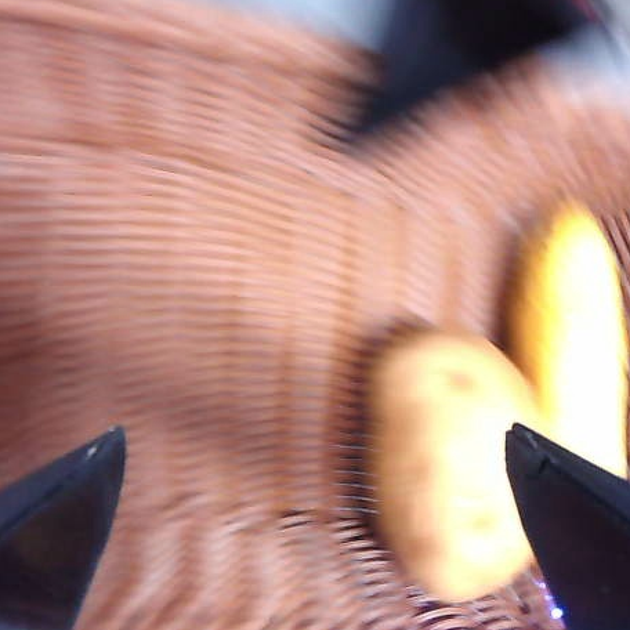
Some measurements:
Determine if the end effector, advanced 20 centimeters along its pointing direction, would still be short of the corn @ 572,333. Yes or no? no
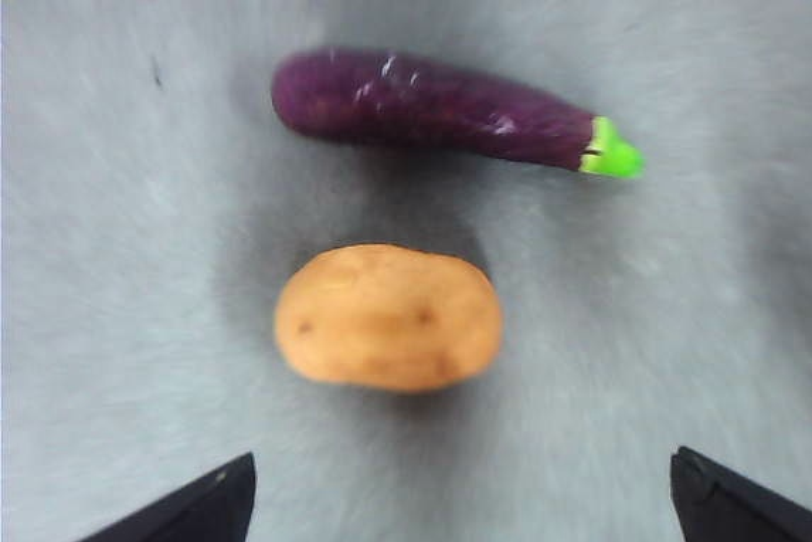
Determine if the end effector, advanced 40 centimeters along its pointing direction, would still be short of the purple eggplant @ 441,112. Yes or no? no
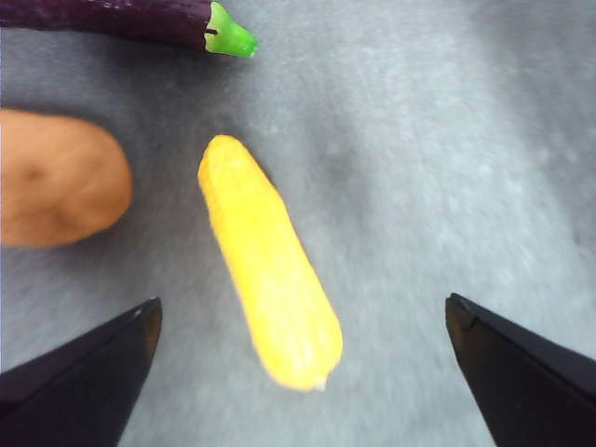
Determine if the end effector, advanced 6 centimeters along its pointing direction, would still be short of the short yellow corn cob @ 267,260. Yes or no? yes
